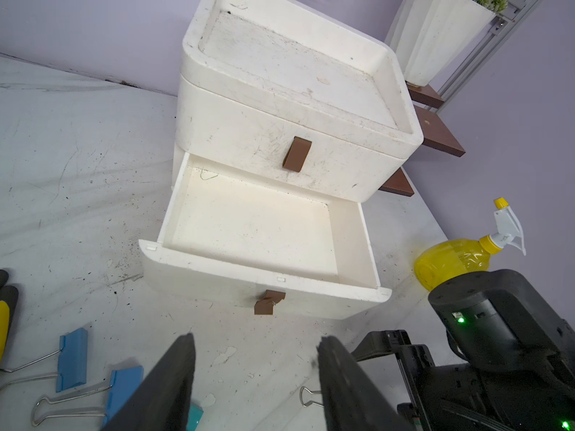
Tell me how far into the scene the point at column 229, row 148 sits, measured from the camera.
0.266 metres

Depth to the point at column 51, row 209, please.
0.310 metres

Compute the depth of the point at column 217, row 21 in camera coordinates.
0.284 metres

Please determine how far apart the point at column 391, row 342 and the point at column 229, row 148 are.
0.294 metres

